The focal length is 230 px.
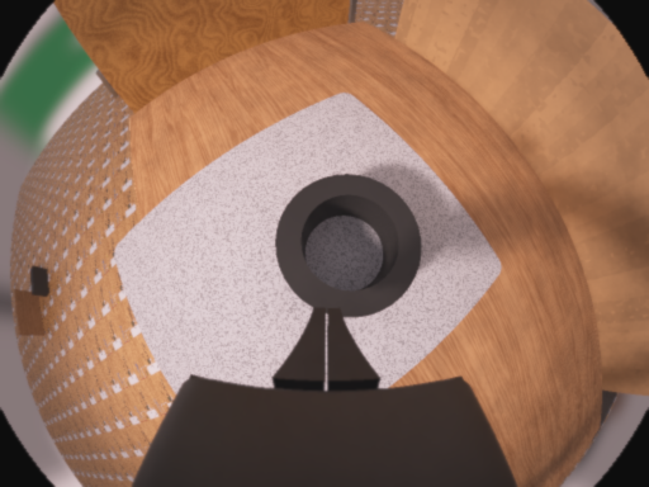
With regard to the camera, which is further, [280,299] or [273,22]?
[273,22]

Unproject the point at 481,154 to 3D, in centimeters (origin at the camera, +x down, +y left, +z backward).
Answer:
(-13.0, -22.8, -25.6)

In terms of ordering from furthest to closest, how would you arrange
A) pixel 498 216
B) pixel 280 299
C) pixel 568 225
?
pixel 568 225, pixel 498 216, pixel 280 299

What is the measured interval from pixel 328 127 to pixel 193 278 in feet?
0.768

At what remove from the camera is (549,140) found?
0.269m

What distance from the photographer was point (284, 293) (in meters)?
0.206

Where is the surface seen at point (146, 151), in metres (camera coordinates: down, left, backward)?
(-0.141, 0.273, -0.250)

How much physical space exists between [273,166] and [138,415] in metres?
1.784

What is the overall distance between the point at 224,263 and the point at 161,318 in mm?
104

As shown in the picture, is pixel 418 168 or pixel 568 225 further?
pixel 568 225

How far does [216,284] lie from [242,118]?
0.712 feet

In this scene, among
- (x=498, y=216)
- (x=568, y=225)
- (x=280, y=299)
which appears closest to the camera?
(x=280, y=299)

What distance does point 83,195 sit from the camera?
1178mm

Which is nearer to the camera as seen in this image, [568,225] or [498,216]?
[498,216]

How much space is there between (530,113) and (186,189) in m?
0.641

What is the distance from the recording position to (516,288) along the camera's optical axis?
21.0cm

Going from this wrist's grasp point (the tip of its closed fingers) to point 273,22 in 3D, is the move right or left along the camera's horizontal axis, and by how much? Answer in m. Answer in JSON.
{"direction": "left", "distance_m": 0.117}

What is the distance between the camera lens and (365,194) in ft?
0.588

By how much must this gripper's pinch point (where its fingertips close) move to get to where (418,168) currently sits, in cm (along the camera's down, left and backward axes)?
(-13.2, -11.1, -11.9)

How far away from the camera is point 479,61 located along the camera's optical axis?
0.995 ft

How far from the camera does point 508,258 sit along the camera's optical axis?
0.720ft

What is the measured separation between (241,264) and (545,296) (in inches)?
15.89

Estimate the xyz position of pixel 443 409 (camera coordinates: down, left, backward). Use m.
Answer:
(0.046, -0.033, -0.045)

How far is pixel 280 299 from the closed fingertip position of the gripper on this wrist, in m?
0.093

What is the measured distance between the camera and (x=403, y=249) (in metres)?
0.169

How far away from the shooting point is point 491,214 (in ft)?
0.763
